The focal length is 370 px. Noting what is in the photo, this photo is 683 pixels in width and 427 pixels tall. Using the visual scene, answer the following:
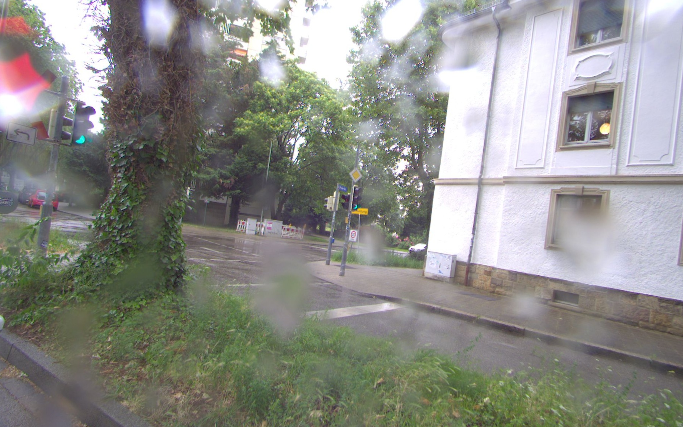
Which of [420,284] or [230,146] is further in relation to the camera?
[230,146]

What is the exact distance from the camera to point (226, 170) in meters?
32.9

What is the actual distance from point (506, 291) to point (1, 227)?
49.0 feet

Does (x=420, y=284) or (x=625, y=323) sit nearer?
(x=625, y=323)

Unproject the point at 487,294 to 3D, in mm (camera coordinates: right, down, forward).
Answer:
(4946, 2637, 12257)

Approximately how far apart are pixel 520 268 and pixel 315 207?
3146cm

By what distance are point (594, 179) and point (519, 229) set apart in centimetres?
253

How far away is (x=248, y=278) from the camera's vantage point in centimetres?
971

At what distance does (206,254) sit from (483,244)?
10.3 m

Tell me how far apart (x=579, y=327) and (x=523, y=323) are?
147cm

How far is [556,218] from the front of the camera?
11.3 metres

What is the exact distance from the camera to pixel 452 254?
46.0 ft

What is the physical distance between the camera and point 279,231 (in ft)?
111

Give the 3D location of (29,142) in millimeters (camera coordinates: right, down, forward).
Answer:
(-5564, -1214, 6663)

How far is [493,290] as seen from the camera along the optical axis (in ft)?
40.2

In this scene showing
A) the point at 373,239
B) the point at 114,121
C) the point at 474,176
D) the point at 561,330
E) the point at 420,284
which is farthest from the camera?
the point at 373,239

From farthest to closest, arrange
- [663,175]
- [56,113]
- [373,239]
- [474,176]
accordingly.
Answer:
[373,239] → [474,176] → [663,175] → [56,113]

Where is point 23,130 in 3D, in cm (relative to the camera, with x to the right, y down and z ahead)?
(-558, -139, 655)

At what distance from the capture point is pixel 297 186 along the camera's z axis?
1549 inches

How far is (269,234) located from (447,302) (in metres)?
25.2

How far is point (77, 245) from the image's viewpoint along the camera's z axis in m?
9.63

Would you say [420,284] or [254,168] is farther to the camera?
[254,168]

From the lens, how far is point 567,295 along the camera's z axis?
10796mm
